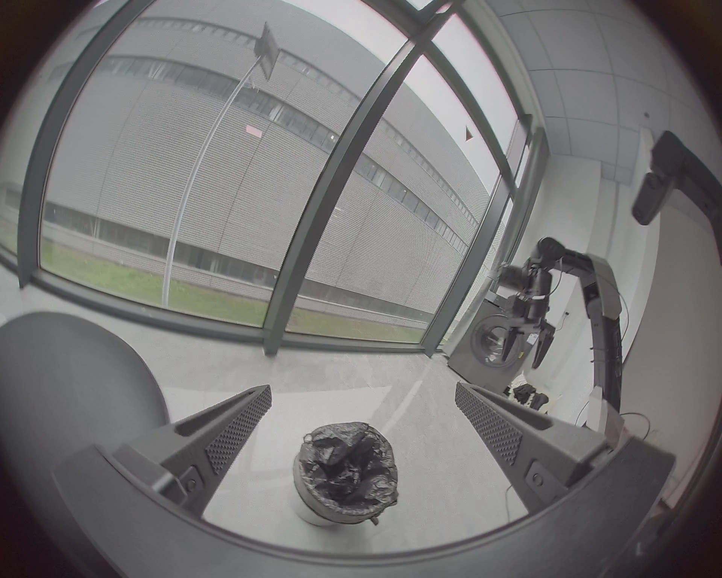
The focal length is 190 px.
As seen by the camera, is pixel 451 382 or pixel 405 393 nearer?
pixel 405 393

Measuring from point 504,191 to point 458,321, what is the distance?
1361mm

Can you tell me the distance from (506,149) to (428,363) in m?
2.132

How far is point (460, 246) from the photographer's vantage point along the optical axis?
1548mm

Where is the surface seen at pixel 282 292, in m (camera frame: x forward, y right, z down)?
(0.844, -0.353, 0.010)

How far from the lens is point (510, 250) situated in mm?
1631

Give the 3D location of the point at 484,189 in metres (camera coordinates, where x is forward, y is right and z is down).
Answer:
(1.427, 1.076, -0.877)

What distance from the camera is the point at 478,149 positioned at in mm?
1195

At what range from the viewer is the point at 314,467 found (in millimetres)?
299

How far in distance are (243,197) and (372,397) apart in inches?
43.98

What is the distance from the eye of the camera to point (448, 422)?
37.50 inches

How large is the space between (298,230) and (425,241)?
0.863m

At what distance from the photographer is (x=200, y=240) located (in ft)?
2.182

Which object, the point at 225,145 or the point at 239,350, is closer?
the point at 225,145

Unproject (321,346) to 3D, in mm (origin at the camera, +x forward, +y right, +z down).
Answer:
(1142, -240, 340)

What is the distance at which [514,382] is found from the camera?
4.043 feet

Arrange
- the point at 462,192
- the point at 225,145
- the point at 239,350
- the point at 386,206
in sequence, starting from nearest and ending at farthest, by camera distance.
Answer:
the point at 225,145 < the point at 239,350 < the point at 386,206 < the point at 462,192

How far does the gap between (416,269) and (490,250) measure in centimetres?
92.1

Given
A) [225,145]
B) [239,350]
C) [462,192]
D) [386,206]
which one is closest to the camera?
[225,145]

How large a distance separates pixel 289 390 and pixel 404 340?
1146mm

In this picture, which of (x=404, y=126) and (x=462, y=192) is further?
(x=462, y=192)

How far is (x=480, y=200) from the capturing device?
1454 millimetres

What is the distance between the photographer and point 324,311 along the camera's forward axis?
3.670ft
